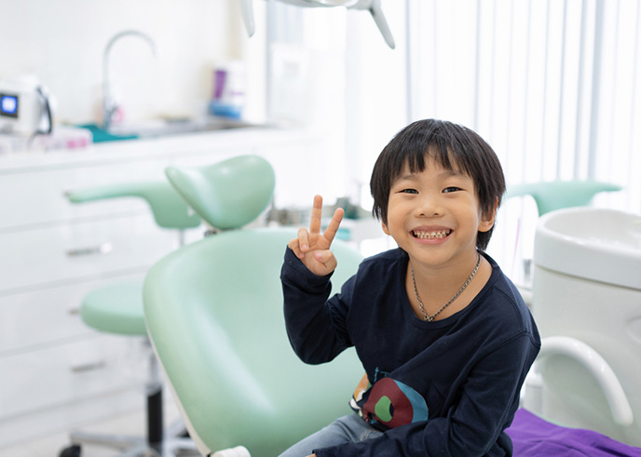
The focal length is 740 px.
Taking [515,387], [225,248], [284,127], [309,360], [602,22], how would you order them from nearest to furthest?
[515,387] → [309,360] → [225,248] → [602,22] → [284,127]

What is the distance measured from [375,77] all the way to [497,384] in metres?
2.08

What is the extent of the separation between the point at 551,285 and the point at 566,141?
1066 millimetres

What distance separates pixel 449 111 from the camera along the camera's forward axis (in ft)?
8.83

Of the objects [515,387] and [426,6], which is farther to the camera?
[426,6]

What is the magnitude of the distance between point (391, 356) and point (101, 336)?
1.76m

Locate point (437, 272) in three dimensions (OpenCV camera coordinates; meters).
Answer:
(0.18, 0.07, 1.15)

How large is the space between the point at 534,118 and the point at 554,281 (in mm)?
1155

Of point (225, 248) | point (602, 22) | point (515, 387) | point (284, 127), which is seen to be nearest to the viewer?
point (515, 387)

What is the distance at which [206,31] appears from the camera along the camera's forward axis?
361 cm

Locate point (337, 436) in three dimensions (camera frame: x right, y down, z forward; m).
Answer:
(0.03, 0.35, 1.24)

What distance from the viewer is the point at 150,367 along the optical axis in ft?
7.81

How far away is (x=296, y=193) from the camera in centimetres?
318

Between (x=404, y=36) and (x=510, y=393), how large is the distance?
77.4 inches

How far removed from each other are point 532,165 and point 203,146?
122 centimetres

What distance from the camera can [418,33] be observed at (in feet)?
9.00

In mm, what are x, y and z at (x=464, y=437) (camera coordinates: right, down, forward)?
(210, 305, 1084)

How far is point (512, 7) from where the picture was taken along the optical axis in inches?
95.0

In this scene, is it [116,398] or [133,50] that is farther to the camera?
[133,50]

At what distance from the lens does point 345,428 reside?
4.13ft

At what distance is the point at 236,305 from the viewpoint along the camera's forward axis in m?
1.58

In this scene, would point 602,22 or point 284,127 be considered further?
point 284,127

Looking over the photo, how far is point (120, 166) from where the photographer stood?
269cm
